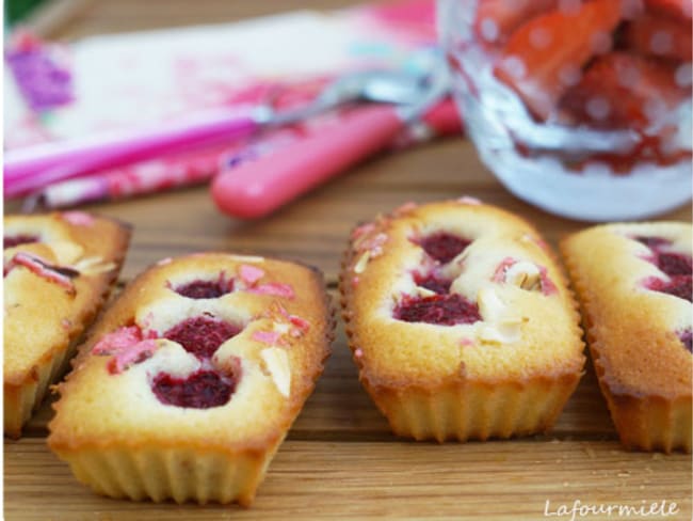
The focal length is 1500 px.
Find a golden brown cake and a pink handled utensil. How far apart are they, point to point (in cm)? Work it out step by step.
Golden brown cake: at (193, 379), depth ≈ 36.1 cm
Pink handled utensil: at (177, 135), depth ≈ 50.8 cm
Gap in the image plane ≈ 7.4 cm
Depth gap = 50.8 - 36.1 = 14.7 cm
Distance = √(gap in the image plane² + depth gap²) = √(7.4² + 14.7²) = 16.5 cm
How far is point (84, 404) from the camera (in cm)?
35.2
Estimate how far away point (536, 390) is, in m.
0.365
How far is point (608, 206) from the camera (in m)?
0.463
